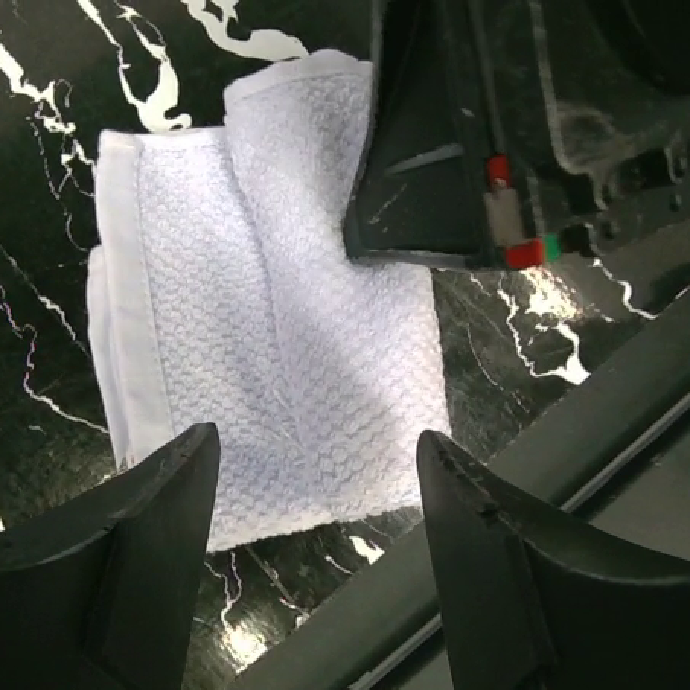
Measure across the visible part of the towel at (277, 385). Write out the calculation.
Actual span ≈ 14.2 cm
Edge pixels: (219, 128), (309, 527)
Span in pixels = √((309 − 219)² + (527 − 128)²) = 409 px
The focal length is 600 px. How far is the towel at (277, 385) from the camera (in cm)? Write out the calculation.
Depth = focal length × actual span ÷ span in pixels = 600 × 14.2 ÷ 409 = 20.8 cm
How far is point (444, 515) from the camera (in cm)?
11.9
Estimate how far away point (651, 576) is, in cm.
6.3
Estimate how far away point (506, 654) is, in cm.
7.9
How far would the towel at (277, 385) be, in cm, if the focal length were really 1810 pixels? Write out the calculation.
Depth = focal length × actual span ÷ span in pixels = 1810 × 14.2 ÷ 409 = 62.8 cm
